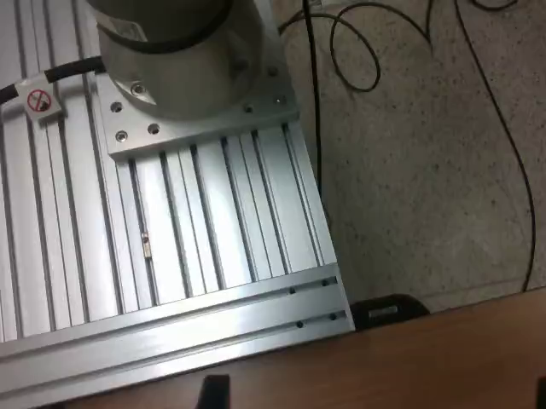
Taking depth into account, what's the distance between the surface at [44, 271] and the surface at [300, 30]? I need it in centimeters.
Around 111.6 centimeters, point to point.
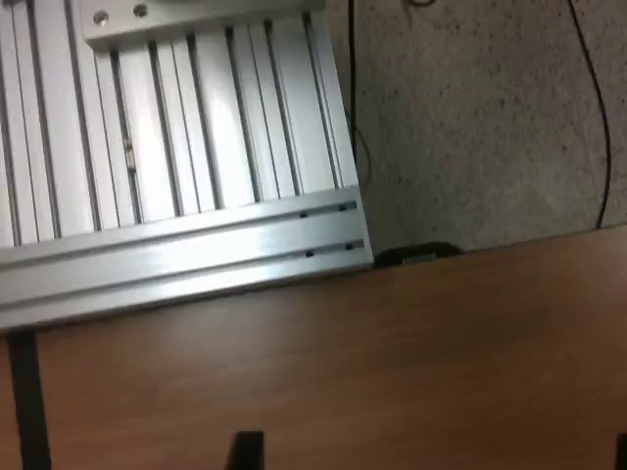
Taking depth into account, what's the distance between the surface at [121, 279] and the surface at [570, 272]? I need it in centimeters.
Around 34.8 centimeters, point to point.
